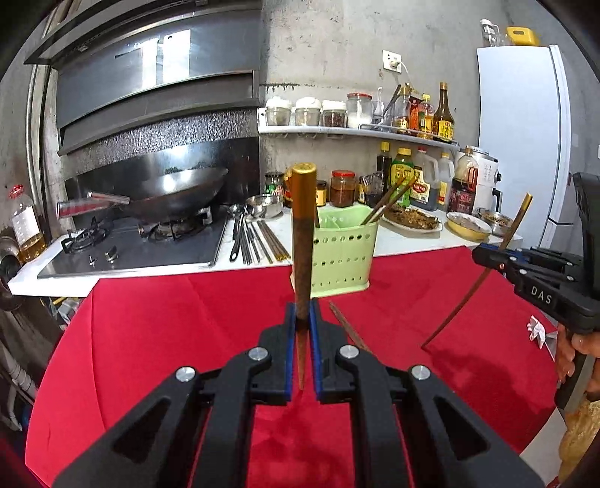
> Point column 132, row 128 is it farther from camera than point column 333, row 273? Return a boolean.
true
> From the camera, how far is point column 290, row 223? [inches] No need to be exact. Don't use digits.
twenty-eight inches
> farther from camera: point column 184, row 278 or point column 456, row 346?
point column 184, row 278
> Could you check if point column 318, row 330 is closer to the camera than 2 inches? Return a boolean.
false
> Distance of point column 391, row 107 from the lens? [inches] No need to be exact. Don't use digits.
twenty-six inches
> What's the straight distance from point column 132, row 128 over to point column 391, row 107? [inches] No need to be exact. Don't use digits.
thirty-eight inches
